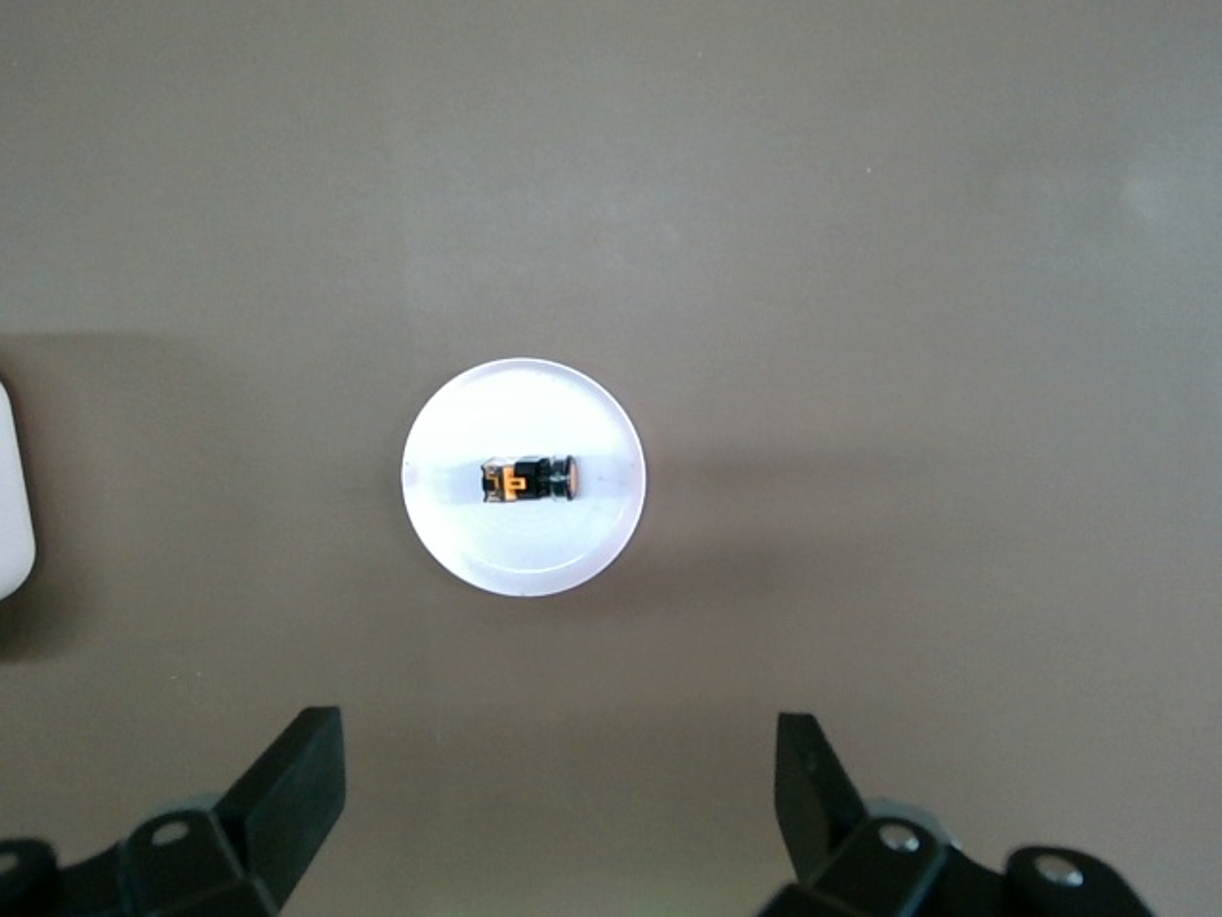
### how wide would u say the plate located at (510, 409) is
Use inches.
7.3 in

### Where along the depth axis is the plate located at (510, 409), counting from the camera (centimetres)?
57.0 cm

